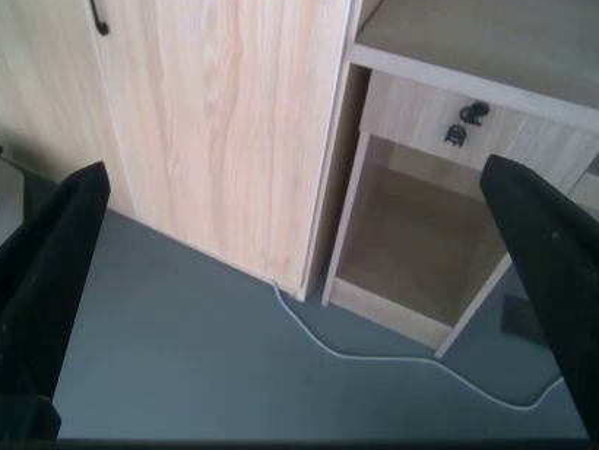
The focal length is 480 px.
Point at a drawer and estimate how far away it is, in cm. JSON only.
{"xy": [412, 111], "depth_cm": 64.5}
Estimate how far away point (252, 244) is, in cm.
100.1
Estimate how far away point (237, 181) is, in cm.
88.6
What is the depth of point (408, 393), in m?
0.982
